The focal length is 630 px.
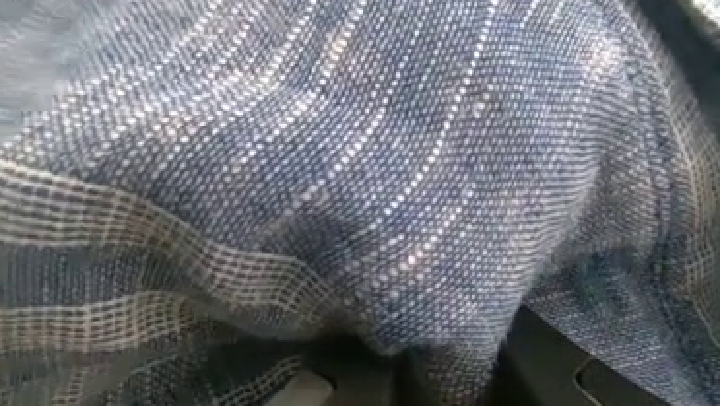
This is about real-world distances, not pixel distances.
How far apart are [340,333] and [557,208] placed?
33 mm

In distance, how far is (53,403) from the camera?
90 millimetres

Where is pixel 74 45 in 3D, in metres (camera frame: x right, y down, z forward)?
(-0.038, -0.021, 0.084)

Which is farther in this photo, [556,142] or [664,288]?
[664,288]

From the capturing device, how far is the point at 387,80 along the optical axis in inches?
3.06

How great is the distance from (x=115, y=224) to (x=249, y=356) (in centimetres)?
2.6

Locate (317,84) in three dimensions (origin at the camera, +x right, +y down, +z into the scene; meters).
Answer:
(-0.005, -0.015, 0.077)

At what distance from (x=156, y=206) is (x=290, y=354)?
2.8cm

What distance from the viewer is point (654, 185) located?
0.093 m

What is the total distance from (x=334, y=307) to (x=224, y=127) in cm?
2.5

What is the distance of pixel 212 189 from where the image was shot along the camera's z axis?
7.2cm

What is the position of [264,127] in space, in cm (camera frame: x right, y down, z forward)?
(-1.1, -0.9, 7.4)

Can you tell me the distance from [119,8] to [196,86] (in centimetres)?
1.9

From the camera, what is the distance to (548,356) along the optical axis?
0.245ft

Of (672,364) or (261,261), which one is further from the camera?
(672,364)

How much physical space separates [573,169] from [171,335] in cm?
5.9

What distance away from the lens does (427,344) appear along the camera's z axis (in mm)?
73

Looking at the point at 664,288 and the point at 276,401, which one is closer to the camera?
the point at 276,401

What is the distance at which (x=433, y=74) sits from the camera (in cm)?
7.8

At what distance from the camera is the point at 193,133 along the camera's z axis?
0.241 ft

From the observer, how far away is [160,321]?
0.084 m
